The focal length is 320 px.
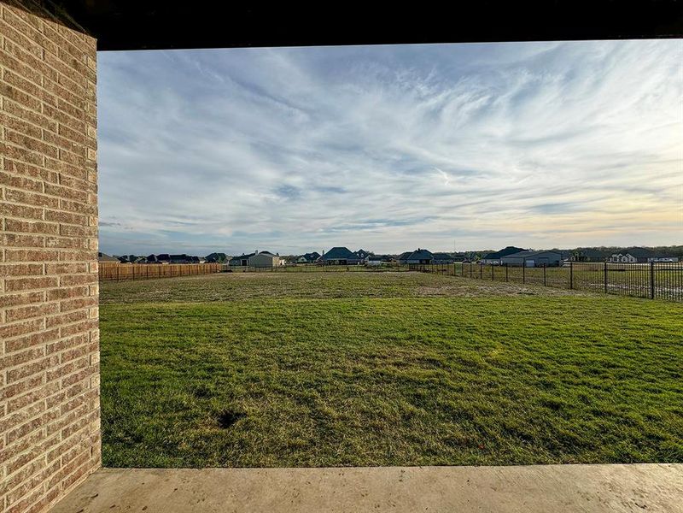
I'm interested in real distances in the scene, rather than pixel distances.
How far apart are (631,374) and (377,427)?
155 inches

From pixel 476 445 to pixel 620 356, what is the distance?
4.21m

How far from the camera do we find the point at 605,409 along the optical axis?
3.56 meters

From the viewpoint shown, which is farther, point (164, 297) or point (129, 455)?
point (164, 297)

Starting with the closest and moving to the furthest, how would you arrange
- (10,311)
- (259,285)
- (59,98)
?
(10,311)
(59,98)
(259,285)

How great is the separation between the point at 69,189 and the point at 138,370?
3.60 meters

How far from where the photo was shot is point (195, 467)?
262 cm

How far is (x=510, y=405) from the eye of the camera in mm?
3680

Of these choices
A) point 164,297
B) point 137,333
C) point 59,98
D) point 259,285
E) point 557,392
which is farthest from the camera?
point 259,285

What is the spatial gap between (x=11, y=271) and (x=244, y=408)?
8.42 ft

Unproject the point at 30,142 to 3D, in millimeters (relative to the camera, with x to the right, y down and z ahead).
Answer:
(-1869, -684, 1940)

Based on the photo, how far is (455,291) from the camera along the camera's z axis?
53.0ft

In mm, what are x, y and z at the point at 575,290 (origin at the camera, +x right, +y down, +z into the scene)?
(11543, 1661, 15914)

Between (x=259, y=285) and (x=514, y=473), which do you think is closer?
(x=514, y=473)

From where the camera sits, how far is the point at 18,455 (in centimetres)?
182

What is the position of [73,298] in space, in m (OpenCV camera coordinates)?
(-1.84, 0.29, 2.22)

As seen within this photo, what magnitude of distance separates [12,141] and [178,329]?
6.56 m

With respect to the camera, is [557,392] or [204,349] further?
[204,349]

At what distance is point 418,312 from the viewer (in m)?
9.66

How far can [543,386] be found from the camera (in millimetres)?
4211

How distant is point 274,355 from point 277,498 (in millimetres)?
3468

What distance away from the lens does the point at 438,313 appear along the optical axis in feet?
30.9

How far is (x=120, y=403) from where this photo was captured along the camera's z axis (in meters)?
3.73
